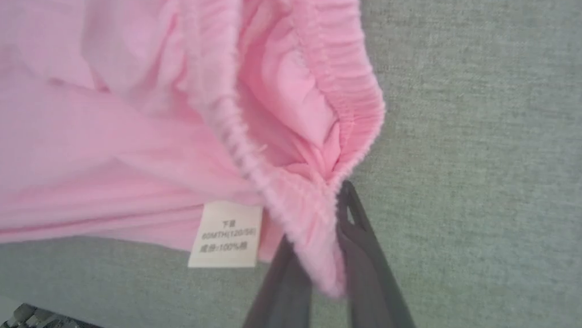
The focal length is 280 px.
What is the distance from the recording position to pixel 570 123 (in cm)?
8.7

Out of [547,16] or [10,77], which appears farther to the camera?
[10,77]

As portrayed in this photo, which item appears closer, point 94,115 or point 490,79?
point 490,79

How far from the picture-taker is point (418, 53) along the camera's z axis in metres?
0.098

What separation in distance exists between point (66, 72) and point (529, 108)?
19.7 centimetres

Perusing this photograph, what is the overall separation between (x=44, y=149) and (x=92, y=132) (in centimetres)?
3.3

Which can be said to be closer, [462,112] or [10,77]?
[462,112]

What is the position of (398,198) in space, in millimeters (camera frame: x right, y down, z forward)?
(41, 13, 106)

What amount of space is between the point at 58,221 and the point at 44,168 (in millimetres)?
27

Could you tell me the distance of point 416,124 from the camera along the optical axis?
0.101m

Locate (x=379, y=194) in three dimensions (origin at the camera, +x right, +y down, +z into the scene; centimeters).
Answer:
(3.4, 1.2, 10.7)

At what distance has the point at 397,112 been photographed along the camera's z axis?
0.103 meters

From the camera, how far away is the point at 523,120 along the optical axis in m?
0.092

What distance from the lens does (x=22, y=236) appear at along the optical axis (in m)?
0.158

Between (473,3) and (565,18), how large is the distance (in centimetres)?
3.1

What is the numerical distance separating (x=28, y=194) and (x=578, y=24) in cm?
24.8

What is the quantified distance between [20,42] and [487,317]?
242mm

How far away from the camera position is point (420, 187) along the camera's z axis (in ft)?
0.339

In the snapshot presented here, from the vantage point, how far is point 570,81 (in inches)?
3.38

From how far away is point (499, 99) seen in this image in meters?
0.093

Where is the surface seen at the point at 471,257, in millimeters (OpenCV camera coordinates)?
(66, 34, 97)
